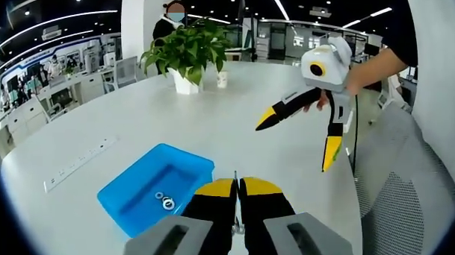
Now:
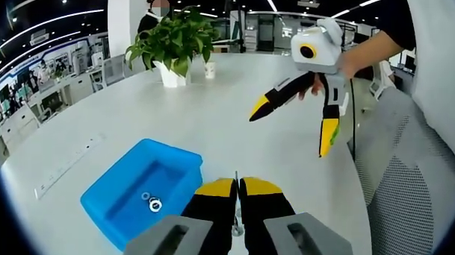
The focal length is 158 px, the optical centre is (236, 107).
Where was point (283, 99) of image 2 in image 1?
[289, 112]
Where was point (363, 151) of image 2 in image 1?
[363, 162]
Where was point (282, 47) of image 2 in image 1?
[293, 56]
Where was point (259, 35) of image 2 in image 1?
[271, 43]
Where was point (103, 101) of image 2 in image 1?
[116, 103]
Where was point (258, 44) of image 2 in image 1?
[270, 52]
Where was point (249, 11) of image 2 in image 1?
[262, 19]
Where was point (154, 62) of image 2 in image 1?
[168, 68]
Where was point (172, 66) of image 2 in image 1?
[187, 74]
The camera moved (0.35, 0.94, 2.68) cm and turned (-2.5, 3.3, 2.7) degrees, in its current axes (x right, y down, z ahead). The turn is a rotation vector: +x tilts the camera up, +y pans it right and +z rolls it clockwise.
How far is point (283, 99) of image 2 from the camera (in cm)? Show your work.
Same point in image 1: (289, 112)
Lens distortion: small
With the camera's turn undone = (289, 112) rotated by (2.5, -3.3, -2.7) degrees = (279, 103)
Parallax in x = 279 − 283 = -4 px, too small to triangulate
Estimated depth ≈ 25.3 cm
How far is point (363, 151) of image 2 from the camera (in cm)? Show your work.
Same point in image 1: (363, 162)
Lens distortion: too large to triangulate
Estimated depth ≈ 23.8 cm
